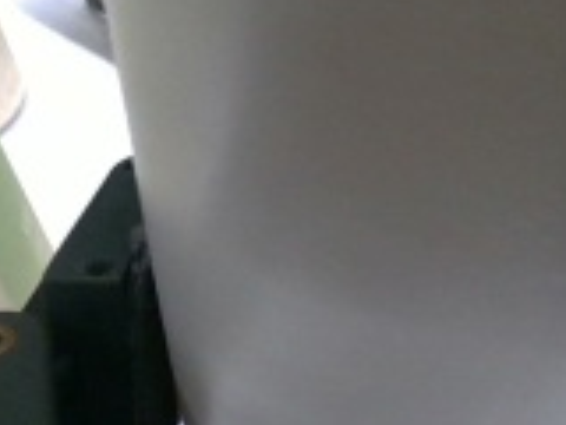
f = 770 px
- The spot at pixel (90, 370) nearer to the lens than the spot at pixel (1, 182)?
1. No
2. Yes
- 2
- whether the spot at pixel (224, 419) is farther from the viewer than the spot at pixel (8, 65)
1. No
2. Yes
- 1
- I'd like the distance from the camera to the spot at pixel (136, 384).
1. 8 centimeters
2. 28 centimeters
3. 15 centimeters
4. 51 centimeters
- 1
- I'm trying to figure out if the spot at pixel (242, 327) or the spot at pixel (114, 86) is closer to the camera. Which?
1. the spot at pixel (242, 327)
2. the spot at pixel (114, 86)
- 1
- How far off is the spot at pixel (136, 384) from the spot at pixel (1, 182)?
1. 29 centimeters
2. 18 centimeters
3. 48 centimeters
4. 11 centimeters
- 4
